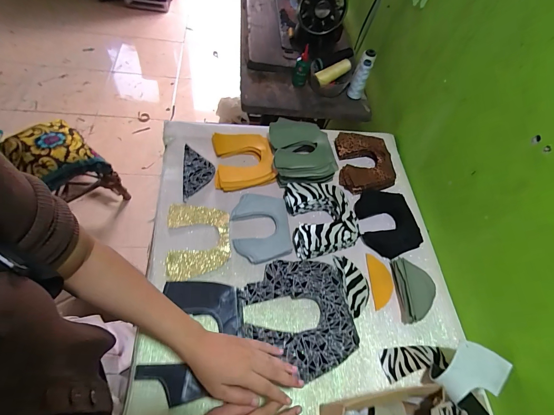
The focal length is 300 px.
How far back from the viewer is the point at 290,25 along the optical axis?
0.99m

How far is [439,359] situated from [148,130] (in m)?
1.65

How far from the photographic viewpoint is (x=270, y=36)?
102.2 cm

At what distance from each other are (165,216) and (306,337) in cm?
35.7

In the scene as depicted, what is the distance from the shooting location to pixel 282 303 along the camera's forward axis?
1.809ft

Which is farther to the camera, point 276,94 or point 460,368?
point 276,94

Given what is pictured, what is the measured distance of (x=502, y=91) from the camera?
0.51 m

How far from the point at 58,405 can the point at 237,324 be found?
0.972 feet

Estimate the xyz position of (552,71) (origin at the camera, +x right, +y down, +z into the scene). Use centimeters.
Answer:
(40.1, -19.8, 43.4)

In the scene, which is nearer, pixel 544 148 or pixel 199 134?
pixel 544 148

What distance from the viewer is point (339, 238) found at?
0.60 meters

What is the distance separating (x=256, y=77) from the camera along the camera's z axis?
0.92 m

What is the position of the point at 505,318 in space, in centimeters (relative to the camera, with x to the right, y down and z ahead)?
(38.2, 18.7, 49.9)

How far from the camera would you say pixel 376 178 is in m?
0.72

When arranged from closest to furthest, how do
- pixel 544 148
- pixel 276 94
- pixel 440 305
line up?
pixel 544 148, pixel 440 305, pixel 276 94

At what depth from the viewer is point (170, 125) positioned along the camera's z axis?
739 mm

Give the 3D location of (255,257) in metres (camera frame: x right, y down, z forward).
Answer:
(-0.042, 0.098, 0.585)

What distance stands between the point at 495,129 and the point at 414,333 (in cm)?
39.3

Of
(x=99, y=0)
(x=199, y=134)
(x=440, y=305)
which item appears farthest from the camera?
(x=99, y=0)

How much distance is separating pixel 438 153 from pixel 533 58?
0.789 ft

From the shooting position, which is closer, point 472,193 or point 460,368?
point 460,368

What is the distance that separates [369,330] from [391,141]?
19.85 inches

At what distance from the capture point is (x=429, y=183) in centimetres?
69.6
